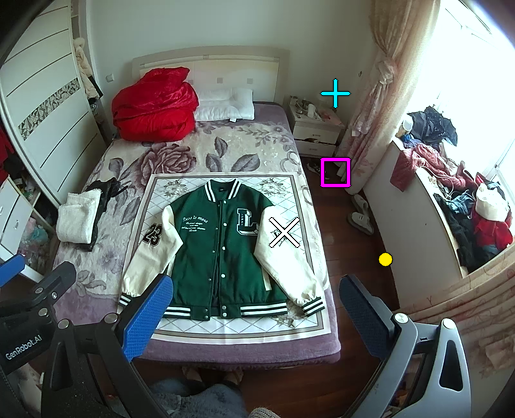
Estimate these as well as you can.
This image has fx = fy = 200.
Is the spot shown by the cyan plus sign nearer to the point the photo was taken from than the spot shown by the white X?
no
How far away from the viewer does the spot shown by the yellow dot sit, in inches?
Depth: 58.1 inches.
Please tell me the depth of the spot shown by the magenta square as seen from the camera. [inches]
Around 82.1 inches.
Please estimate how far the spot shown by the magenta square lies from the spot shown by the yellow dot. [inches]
It comes to 43.4 inches.
